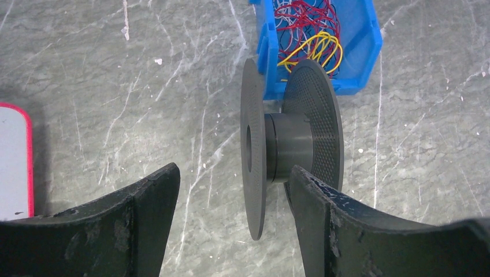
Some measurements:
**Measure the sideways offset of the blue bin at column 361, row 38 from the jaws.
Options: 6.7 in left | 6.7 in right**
6.7 in right

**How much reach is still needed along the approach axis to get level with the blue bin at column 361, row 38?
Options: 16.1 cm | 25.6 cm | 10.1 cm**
25.6 cm

